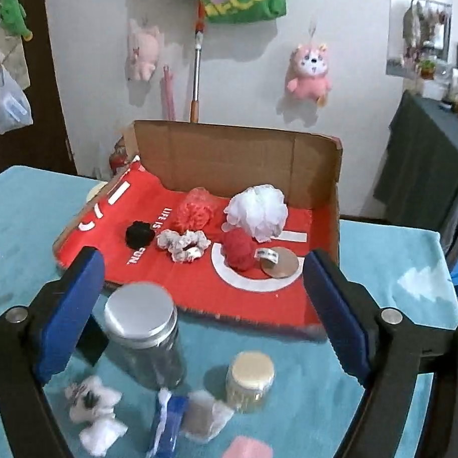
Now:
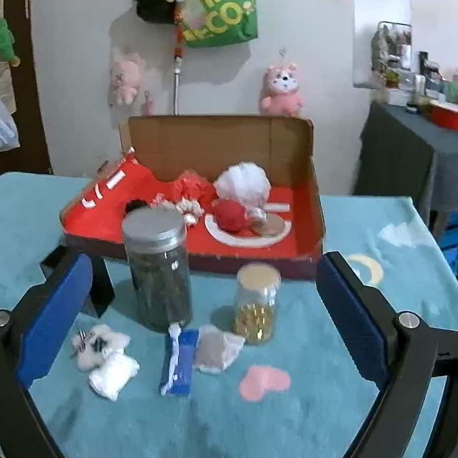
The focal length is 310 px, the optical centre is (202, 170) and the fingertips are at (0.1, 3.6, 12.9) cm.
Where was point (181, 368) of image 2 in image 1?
[167, 435]
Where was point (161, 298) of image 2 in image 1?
[152, 362]
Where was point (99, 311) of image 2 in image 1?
[92, 359]
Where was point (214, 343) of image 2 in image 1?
[203, 413]
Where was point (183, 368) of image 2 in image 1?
[169, 435]
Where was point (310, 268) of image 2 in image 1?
[316, 331]
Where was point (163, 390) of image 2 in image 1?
[148, 455]
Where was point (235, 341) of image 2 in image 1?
[224, 412]
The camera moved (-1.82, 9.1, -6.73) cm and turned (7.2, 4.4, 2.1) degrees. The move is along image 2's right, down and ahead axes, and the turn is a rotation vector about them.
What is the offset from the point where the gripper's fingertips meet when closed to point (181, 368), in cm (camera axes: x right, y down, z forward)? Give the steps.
Same point in image 1: (167, 435)
Lens distortion: too large to triangulate
Depth ≈ 23.7 cm
Right of the camera ≈ -1.8 cm
Down from the camera ≈ 17.9 cm
From the fingertips = (right, down, depth) - fingertips = (-1.8, 17.9, 23.7) - (0.1, 3.6, 12.9) = (-1.9, 14.3, 10.8) cm
Between the fingers? no
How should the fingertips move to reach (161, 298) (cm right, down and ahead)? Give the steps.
Same point in image 1: (152, 362)
Lens distortion: too large to triangulate
Depth ≈ 27.1 cm
Right of the camera ≈ -3.8 cm
Down from the camera ≈ 12.1 cm
From the fingertips = (right, down, depth) - fingertips = (-3.8, 12.1, 27.1) - (0.1, 3.6, 12.9) = (-3.9, 8.5, 14.2) cm
Between the fingers? no
